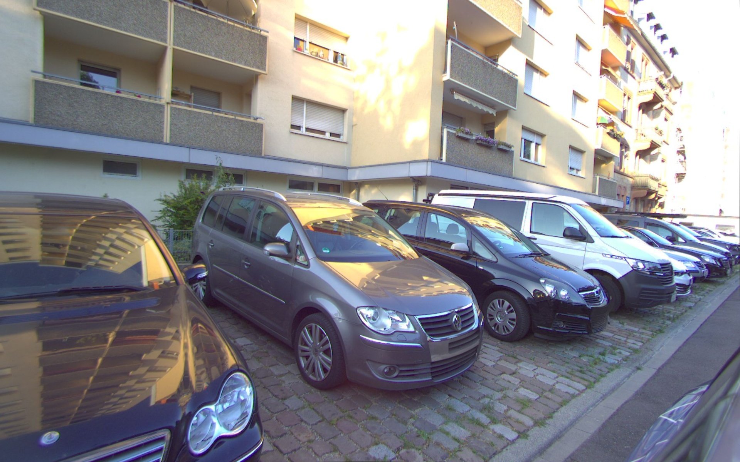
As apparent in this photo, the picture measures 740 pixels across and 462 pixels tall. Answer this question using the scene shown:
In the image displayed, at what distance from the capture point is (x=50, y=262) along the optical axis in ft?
11.6

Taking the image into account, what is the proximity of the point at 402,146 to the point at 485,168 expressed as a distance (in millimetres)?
3187

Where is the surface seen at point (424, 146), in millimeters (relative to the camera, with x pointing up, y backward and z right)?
(2487, -12389, 1917)

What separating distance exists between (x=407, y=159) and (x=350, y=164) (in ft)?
9.78

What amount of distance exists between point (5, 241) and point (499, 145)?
14.1 m

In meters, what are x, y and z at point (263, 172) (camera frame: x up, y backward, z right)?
(1.78, -13.08, -3.47)

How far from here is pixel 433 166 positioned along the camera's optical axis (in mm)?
11360

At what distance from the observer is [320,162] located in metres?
14.3

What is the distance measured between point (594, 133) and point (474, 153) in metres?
12.7

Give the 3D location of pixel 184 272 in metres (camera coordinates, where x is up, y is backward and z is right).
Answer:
(-0.31, -2.67, -1.26)

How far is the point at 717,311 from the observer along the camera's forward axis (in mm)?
7261

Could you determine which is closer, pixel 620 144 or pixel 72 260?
pixel 72 260

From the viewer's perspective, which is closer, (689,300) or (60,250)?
(60,250)

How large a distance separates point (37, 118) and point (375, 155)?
962 cm

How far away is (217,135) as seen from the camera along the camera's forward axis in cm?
1167

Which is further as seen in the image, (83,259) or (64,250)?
(64,250)

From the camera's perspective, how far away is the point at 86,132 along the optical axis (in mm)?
9430

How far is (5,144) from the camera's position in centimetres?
912

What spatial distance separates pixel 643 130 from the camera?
2865 cm

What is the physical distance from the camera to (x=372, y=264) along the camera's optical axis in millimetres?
3425

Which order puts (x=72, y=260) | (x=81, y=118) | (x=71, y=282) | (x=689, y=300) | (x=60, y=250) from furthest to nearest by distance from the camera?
1. (x=81, y=118)
2. (x=689, y=300)
3. (x=60, y=250)
4. (x=72, y=260)
5. (x=71, y=282)

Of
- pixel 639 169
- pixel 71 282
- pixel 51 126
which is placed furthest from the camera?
pixel 639 169

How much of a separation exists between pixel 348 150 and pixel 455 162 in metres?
4.78
